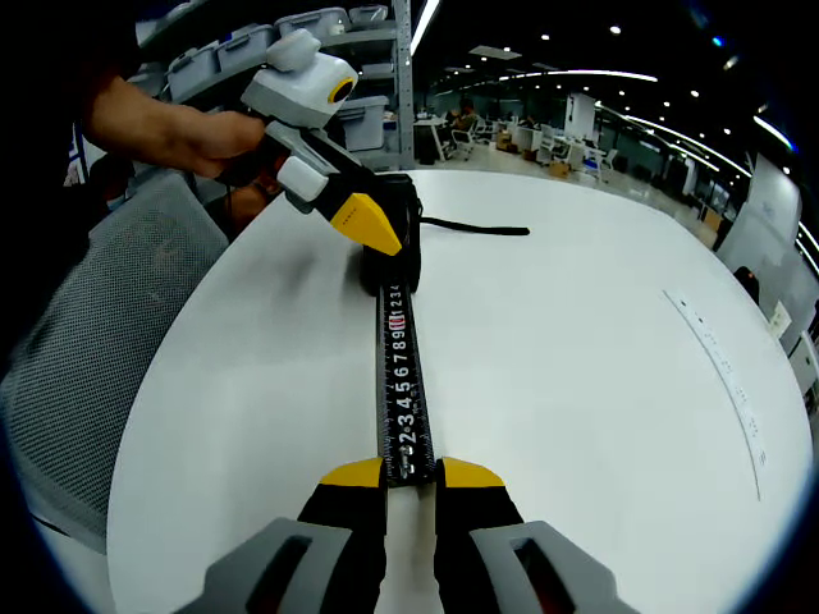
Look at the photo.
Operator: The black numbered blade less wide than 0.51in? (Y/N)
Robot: N
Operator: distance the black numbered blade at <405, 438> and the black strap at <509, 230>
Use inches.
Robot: 10.8
